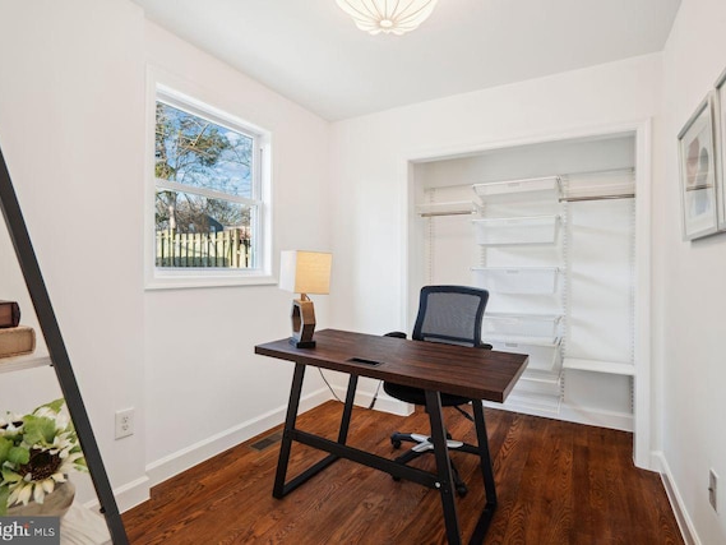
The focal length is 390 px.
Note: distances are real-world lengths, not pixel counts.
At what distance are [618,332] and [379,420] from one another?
190 cm

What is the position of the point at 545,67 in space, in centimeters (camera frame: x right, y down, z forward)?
(118, -132, 244)

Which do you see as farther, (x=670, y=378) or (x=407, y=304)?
(x=407, y=304)

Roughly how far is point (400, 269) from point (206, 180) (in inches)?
60.4

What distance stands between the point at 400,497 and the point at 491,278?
1748mm

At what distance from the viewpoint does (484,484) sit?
6.58ft

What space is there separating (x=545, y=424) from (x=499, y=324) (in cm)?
81

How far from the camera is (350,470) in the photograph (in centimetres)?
225

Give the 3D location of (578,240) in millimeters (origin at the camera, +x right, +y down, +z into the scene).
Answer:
(1666, -245, 2910)

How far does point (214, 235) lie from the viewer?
8.60 feet

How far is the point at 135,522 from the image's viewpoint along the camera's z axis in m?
1.81

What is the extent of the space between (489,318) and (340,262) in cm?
135

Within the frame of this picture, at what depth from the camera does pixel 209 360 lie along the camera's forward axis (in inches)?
96.0

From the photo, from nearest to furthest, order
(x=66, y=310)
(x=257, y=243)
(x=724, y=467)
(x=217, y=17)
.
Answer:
(x=724, y=467) < (x=66, y=310) < (x=217, y=17) < (x=257, y=243)

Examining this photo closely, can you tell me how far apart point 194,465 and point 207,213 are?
1.53 meters

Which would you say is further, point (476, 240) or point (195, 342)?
point (476, 240)

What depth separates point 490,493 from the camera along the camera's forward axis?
187 centimetres

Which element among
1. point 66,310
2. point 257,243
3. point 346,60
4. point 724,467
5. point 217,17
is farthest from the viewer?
point 257,243

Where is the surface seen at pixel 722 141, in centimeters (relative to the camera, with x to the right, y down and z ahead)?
(121, -44, 125)

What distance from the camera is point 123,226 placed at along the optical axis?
1.94 meters

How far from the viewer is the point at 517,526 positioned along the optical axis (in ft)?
5.67

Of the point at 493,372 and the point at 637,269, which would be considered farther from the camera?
the point at 637,269

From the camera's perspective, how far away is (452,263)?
343 centimetres
